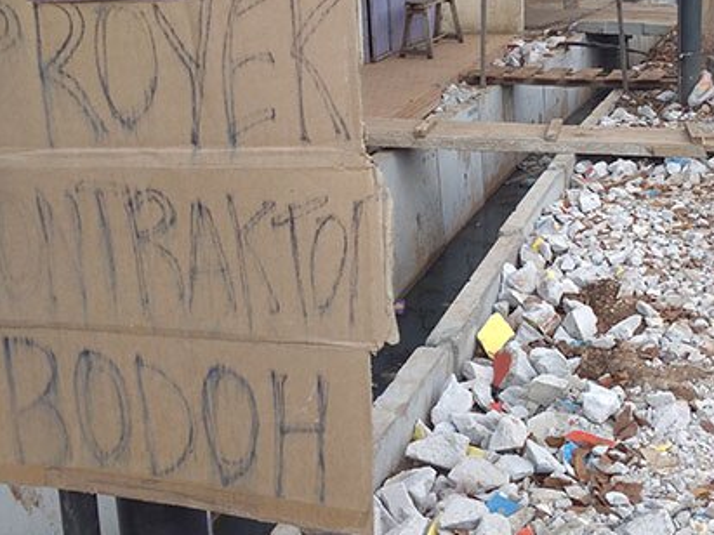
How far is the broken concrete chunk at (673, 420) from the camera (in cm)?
348.6
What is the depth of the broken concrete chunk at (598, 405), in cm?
357.4
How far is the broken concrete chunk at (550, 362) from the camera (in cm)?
405.9
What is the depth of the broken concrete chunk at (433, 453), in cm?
345.3
